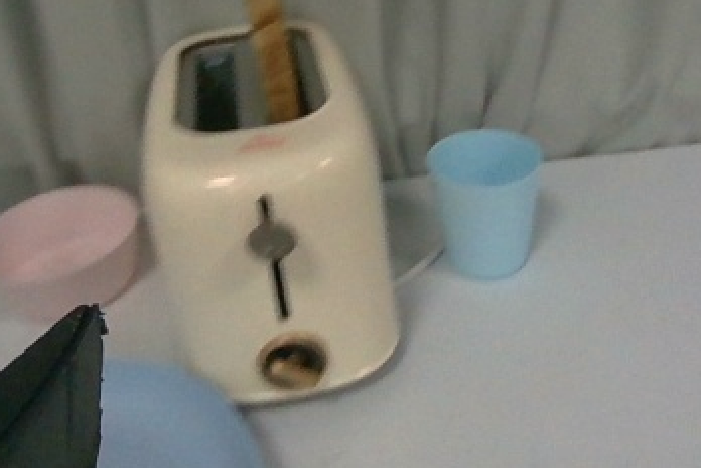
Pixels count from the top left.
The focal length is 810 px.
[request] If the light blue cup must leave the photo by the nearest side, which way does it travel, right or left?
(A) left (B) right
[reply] (B)
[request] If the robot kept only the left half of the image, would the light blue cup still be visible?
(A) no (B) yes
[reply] (A)
